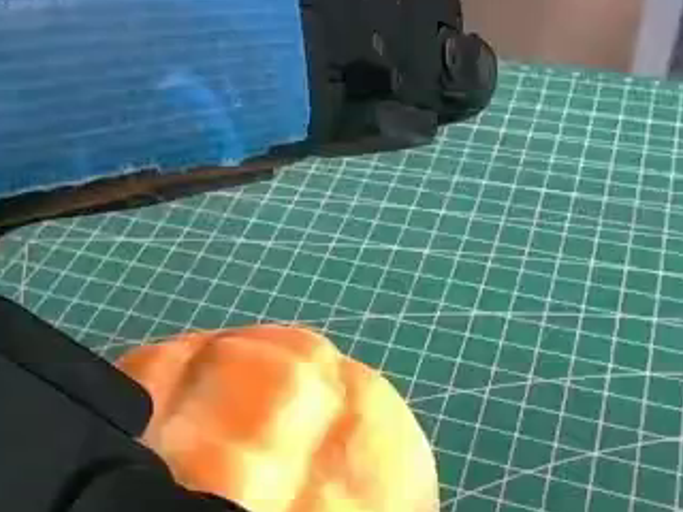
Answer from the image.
pixel <615, 338> camera depth ... 229 millimetres
pixel <470, 56> camera depth ... 134 millimetres
pixel <148, 289> camera depth ... 252 millimetres
pixel <440, 1> camera depth ... 129 millimetres
pixel <656, 99> camera depth ... 309 millimetres
pixel <652, 154> camera depth ... 286 millimetres
pixel <423, 216> camera depth ... 269 millimetres
